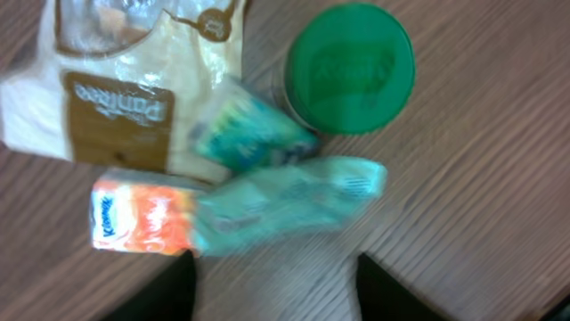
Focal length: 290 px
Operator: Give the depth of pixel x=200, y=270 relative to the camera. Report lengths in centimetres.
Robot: 23.8 cm
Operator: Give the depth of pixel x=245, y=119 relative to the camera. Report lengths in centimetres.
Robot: 20.8 cm
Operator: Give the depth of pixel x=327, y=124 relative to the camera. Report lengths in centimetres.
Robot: 14.9 cm
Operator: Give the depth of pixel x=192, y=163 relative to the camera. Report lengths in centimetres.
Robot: 21.7 cm
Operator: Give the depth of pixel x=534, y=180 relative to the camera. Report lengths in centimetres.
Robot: 26.7 cm
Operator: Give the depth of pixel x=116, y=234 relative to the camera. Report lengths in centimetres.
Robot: 19.7 cm
